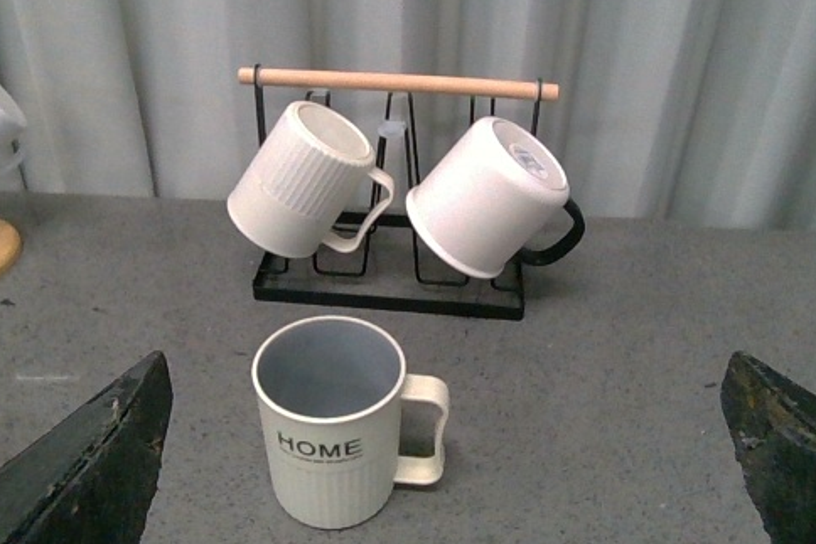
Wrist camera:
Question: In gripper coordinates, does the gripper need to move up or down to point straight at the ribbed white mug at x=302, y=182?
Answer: down

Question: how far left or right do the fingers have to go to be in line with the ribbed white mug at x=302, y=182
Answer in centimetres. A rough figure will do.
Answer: left by 6 centimetres

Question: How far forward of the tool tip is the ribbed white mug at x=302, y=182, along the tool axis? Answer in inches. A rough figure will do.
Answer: 14 inches

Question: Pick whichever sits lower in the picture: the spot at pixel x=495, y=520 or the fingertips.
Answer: the spot at pixel x=495, y=520

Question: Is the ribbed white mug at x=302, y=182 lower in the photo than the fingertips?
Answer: no

